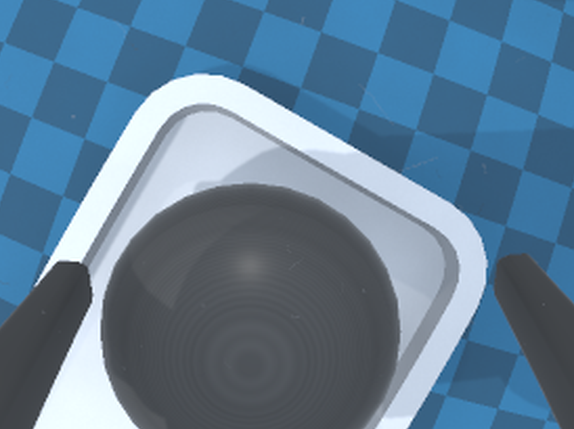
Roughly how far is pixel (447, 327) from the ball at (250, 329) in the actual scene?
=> about 7.4 centimetres
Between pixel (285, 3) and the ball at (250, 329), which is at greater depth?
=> pixel (285, 3)
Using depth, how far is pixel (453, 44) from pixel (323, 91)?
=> about 4.2 centimetres
